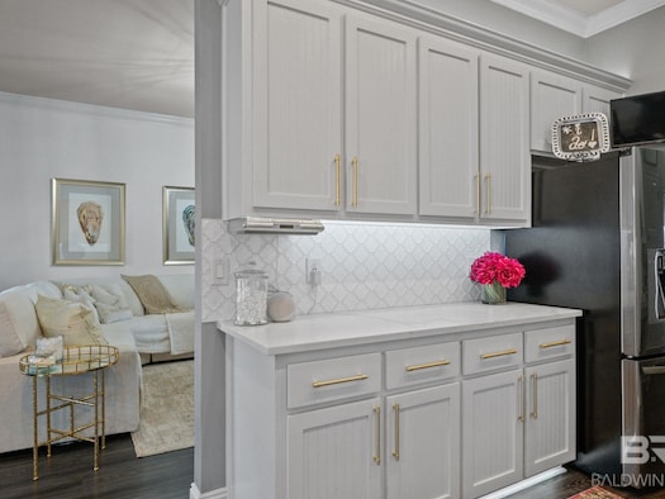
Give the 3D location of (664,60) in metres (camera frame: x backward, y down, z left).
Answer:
(-3.19, -1.37, -2.40)

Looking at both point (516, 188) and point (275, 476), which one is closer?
point (275, 476)

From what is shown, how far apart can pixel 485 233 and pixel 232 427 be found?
2.07 m

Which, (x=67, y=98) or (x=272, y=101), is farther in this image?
(x=67, y=98)

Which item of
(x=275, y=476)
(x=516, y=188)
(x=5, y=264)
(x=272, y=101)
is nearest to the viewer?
(x=275, y=476)

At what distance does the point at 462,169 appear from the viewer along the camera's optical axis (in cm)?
256

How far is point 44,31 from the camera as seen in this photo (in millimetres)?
3523

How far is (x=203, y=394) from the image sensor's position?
2.17 meters

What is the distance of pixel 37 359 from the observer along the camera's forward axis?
9.07ft

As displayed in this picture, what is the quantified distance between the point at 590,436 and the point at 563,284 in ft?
2.86

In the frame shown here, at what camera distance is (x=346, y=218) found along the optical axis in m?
2.18

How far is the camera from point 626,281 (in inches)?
92.1

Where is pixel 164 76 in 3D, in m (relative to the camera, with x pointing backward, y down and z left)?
(-4.45, -1.70, 1.66)

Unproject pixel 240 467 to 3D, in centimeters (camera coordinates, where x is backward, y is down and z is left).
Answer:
(-207, 100, 42)

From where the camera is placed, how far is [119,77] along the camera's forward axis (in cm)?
448

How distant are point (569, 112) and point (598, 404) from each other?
74.6 inches

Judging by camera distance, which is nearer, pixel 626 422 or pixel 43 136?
pixel 626 422

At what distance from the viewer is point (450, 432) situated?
206cm

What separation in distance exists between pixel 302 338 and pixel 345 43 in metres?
1.41

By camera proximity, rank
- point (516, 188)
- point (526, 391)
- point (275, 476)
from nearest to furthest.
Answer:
1. point (275, 476)
2. point (526, 391)
3. point (516, 188)

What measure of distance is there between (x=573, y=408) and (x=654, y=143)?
2036mm

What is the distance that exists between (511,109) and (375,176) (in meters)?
1.12

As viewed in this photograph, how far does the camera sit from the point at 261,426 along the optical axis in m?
1.80
